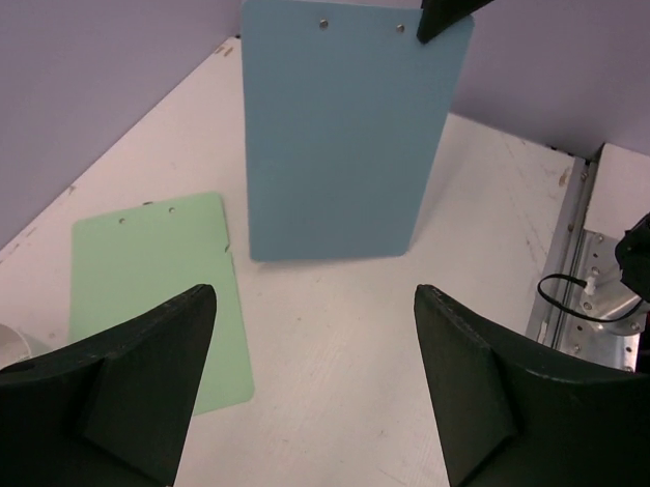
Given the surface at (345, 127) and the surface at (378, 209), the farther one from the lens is the surface at (378, 209).
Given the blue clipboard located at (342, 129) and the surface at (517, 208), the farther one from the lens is the surface at (517, 208).
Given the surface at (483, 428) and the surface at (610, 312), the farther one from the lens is the surface at (610, 312).
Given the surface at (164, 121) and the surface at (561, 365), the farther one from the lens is the surface at (164, 121).
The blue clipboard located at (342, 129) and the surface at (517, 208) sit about three hundred fifty-one millimetres from each other.
